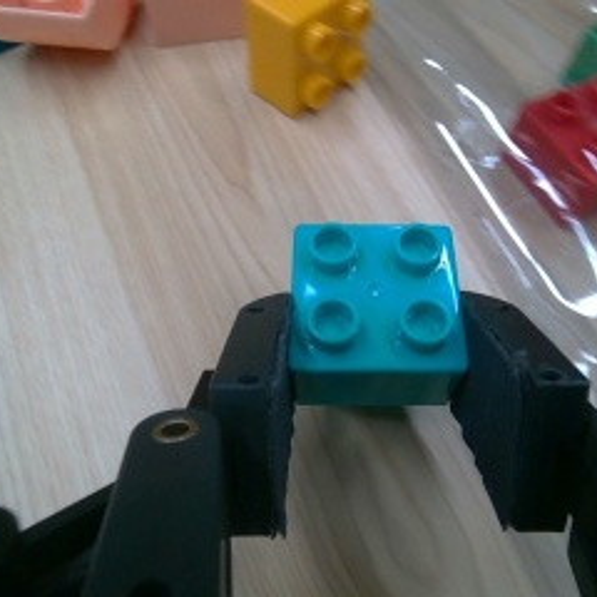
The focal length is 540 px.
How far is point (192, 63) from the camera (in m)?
0.174
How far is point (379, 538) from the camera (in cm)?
11.1
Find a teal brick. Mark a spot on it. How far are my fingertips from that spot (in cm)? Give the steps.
Where the fingertips would meet: at (372, 330), depth ≈ 11.2 cm
Teal brick: at (376, 354), depth ≈ 8.6 cm
Forward = object depth - fingertip depth = 8.6 - 11.2 = -2.6 cm
Right of the fingertips ≈ -0.1 cm
Down from the fingertips ≈ 0.2 cm
Straight-line distance = √(forward² + right² + down²) = √((-2.6)² + (-0.1)² + 0.2²) = 2.6 cm
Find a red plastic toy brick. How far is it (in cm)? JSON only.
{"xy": [588, 155], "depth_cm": 13.9}
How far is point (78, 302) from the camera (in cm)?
13.2
